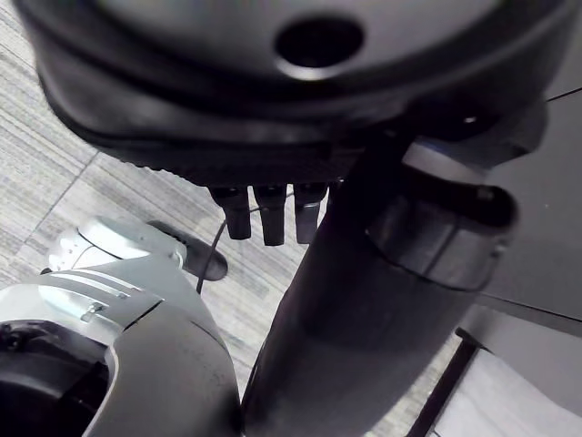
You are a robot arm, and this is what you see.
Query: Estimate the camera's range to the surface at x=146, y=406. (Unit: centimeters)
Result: 9.5 centimeters
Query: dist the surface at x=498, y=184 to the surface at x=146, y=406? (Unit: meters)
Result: 0.476 meters
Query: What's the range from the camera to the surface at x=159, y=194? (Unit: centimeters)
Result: 58.0 centimeters
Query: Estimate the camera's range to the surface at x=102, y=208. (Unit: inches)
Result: 22.0 inches
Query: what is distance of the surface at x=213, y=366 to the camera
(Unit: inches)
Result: 5.4 inches
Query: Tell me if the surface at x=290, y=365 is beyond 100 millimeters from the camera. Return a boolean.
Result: false
